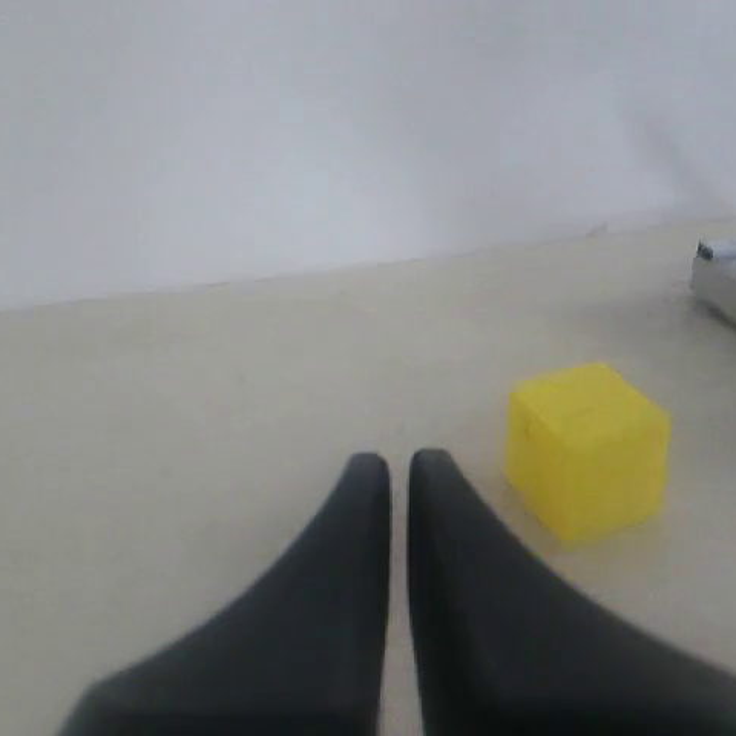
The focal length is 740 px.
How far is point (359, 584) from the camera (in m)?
0.077
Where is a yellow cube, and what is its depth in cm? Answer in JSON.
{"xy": [588, 437], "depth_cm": 36.9}
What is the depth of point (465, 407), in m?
0.490
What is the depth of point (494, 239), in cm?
71.4
